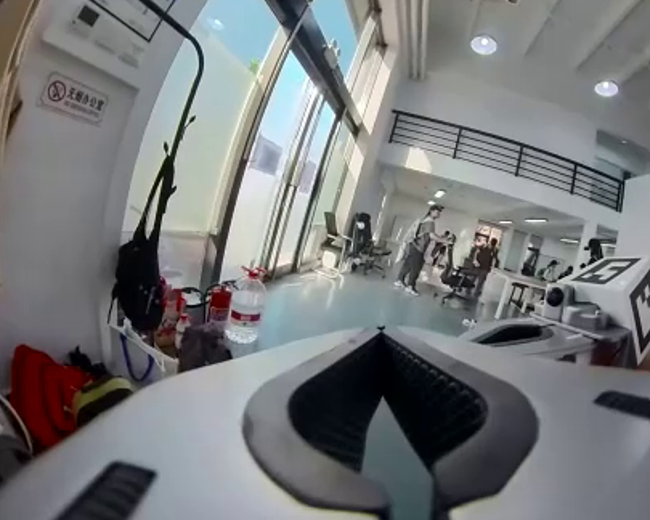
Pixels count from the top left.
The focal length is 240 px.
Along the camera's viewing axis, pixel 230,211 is 197 centimeters out.
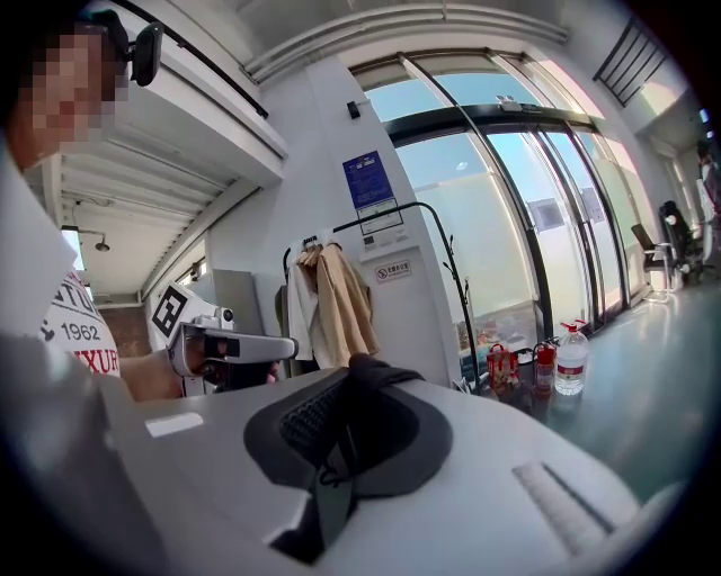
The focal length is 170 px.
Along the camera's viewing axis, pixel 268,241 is 148 centimeters out.
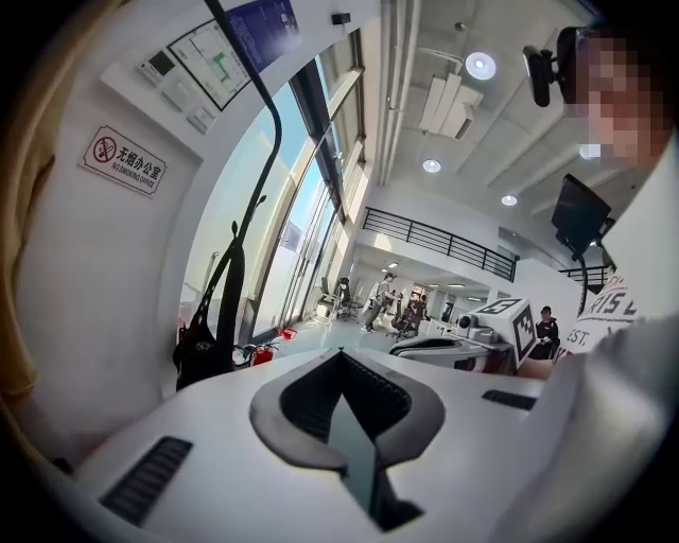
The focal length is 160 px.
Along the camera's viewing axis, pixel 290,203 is 149 centimeters out.
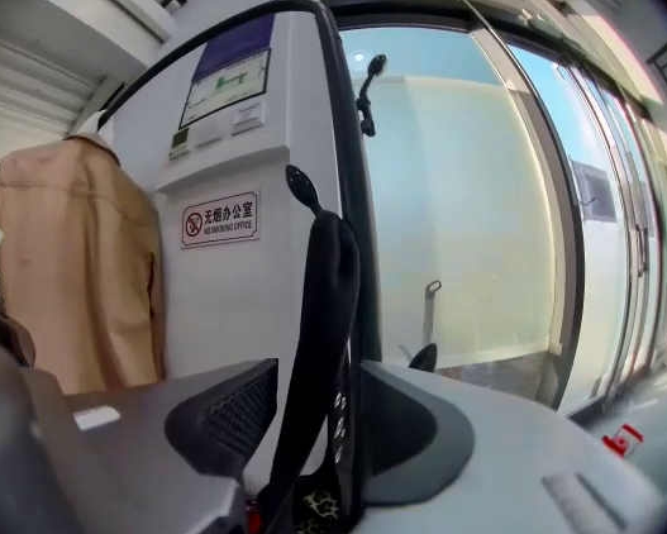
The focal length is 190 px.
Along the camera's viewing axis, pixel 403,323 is 69 centimeters out.
